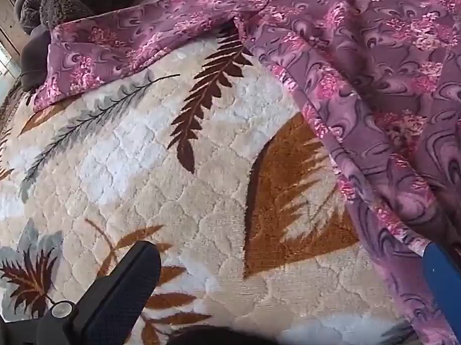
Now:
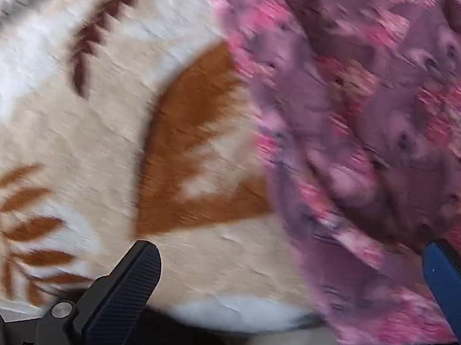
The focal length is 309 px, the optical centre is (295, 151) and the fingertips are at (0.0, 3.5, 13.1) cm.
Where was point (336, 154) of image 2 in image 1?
[399, 184]
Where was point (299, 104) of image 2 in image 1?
[365, 151]
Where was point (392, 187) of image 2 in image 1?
[450, 204]
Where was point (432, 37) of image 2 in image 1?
out of view
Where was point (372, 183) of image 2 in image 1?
[431, 202]
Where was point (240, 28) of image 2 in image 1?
[309, 102]
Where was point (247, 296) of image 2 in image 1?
[345, 315]
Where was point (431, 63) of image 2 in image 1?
out of view
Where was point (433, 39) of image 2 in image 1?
out of view
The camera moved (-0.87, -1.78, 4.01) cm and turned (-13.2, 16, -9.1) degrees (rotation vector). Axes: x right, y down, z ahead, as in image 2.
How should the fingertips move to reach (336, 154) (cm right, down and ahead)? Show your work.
In image 1: (399, 184)
Lens distortion: too large to triangulate
Estimated depth ≈ 14.2 cm
Right of the camera = (x - centre x) × depth / focal length = (336 - 295) × 14.2 / 309 = 1.9 cm
Down from the camera = (y - centre y) × depth / focal length = (154 - 151) × 14.2 / 309 = 0.1 cm
Offset = (right, down, depth) - fingertips = (1.9, 0.1, 14.2) - (0.0, 3.5, 13.1) = (1.9, -3.4, 1.1) cm
Would the fingertips close on that exact spot? no
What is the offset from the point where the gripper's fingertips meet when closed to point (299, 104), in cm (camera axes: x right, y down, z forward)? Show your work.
In image 1: (365, 151)
Lens distortion: small
With the camera's turn undone = (365, 151) rotated by (13.2, -16, 9.1) degrees = (283, 84)
Shift in y = 84 - 104 = -20 px
Pixels from centre = 84 - 151 = -67 px
Depth = (focal length × move down - pixels from centre × move ahead) / shift = (309 × (-1.78) - (-67) × 4.01) / (-20) = (-550.02 - (-268.67)) / (-20) = -281.35 / (-20) = 14.1 cm
Right of the camera = (x - centre x) × depth / focal length = (299 - 295) × 14.1 / 309 = 0.2 cm
Down from the camera = (y - centre y) × depth / focal length = (104 - 151) × 14.1 / 309 = -2.1 cm
Offset = (right, down, depth) - fingertips = (0.2, -2.1, 14.1) - (0.0, 3.5, 13.1) = (0.2, -5.6, 1.0) cm
Would the fingertips close on that exact spot? no
